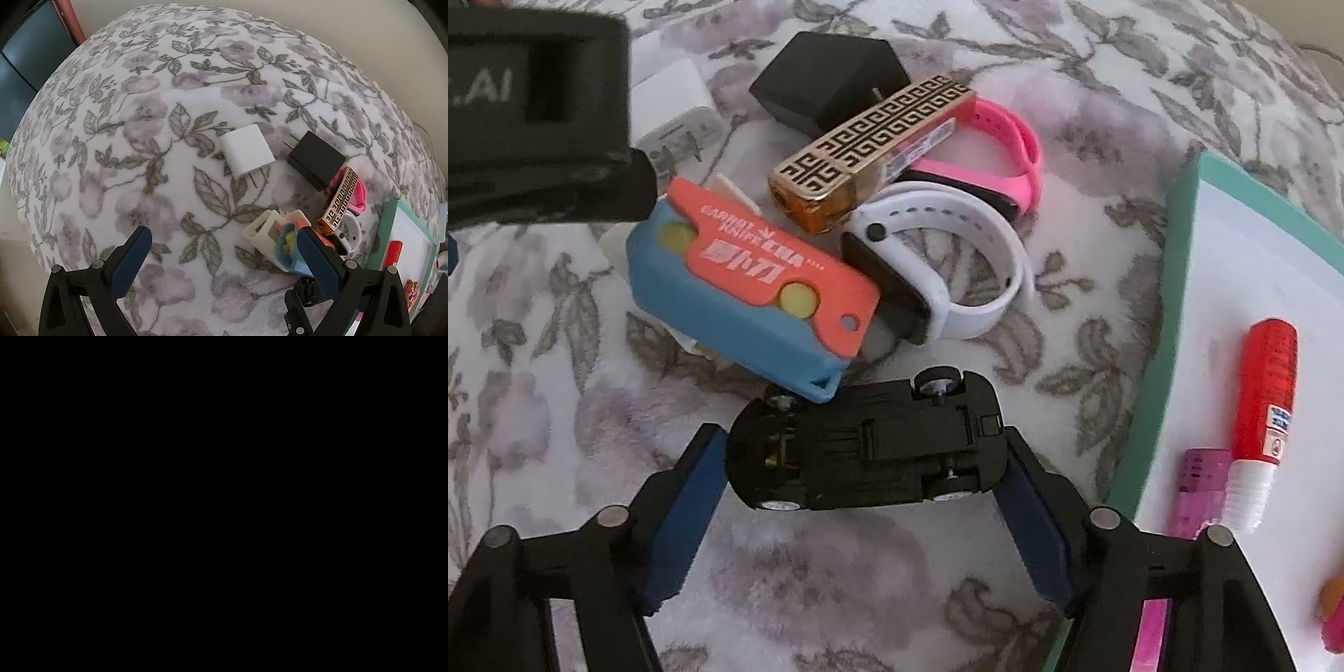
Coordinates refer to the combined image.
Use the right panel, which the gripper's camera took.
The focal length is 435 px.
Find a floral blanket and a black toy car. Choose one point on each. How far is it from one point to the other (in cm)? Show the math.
Floral blanket: pixel (847, 593), depth ≈ 11.5 cm
Black toy car: pixel (868, 452), depth ≈ 10.3 cm
Difference across the image ≈ 5.3 cm
Depth difference = 11.5 - 10.3 = 1.2 cm
Straight-line distance = √(difference across the image² + depth difference²) = √(5.3² + 1.2²) = 5.4 cm
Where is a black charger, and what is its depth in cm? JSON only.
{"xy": [826, 78], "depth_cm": 13.8}
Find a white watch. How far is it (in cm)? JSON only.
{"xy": [960, 269], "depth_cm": 14.4}
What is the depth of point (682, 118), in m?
0.16
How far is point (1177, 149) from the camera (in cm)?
13.4
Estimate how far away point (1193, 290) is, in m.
0.12
